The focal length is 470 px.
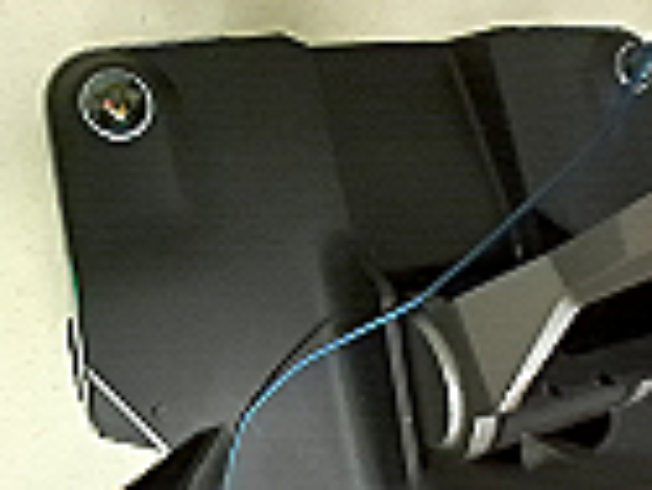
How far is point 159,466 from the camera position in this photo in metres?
0.103

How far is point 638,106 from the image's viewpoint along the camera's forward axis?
543mm

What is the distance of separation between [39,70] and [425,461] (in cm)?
64.1

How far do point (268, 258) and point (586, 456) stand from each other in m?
0.287

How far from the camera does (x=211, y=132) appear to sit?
1.243ft

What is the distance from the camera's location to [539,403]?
345 mm

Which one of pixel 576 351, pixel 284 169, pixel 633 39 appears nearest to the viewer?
pixel 576 351

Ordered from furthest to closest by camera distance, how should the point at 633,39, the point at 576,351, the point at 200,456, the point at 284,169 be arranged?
the point at 633,39, the point at 284,169, the point at 576,351, the point at 200,456

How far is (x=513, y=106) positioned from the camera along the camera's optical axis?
49.1 cm

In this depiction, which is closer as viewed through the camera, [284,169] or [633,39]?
[284,169]

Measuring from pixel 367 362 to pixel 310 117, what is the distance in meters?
0.209

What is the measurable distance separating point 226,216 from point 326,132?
11.2cm

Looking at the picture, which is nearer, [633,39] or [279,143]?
[279,143]

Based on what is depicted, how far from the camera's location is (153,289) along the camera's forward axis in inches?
13.90

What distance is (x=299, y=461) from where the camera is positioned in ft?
1.181

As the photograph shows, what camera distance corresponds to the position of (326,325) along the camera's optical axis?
38.0 cm

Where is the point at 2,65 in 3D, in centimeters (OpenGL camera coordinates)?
(-41.7, 23.3, -58.2)

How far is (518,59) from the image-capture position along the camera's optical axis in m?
0.502

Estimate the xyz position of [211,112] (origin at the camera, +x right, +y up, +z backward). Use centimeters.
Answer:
(-9.4, 10.9, -38.1)

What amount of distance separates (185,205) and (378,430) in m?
0.231

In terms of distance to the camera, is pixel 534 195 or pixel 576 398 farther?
pixel 534 195

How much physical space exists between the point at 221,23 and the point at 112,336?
1.697ft

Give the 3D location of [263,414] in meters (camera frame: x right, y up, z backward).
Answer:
(-0.048, -0.130, -0.359)
